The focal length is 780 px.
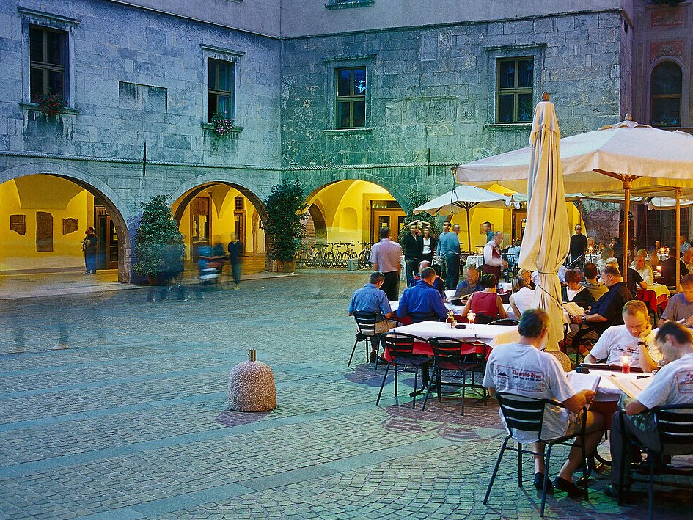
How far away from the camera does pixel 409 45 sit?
2362 centimetres

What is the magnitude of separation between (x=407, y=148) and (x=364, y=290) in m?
14.6

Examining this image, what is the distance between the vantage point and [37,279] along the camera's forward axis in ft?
76.9

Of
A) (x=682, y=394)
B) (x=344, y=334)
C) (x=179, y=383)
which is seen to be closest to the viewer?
(x=682, y=394)

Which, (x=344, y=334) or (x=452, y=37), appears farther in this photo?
(x=452, y=37)

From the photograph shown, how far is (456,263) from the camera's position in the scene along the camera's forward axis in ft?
57.0

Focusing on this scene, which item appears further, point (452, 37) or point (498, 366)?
point (452, 37)

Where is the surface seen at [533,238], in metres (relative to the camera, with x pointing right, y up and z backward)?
(1.76, 0.20, -7.28)

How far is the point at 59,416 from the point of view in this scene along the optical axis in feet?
24.6

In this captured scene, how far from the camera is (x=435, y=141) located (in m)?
23.4

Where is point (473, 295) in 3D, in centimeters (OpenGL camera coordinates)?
(156, -44, -953)

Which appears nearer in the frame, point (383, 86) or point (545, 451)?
point (545, 451)

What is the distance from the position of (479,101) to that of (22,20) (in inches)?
491

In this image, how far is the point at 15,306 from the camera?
1691 centimetres

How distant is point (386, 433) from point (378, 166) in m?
18.0

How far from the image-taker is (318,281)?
23173 millimetres

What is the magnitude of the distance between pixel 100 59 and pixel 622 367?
18460mm

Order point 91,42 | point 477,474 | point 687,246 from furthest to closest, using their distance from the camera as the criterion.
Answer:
1. point 91,42
2. point 687,246
3. point 477,474

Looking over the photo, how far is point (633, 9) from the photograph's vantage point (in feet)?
80.1

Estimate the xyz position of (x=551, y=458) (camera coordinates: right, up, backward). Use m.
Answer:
(1.62, -1.56, -6.11)

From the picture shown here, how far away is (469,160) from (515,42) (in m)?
3.58

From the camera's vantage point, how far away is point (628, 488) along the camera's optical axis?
5.33m

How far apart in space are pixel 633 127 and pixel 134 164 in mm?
15931
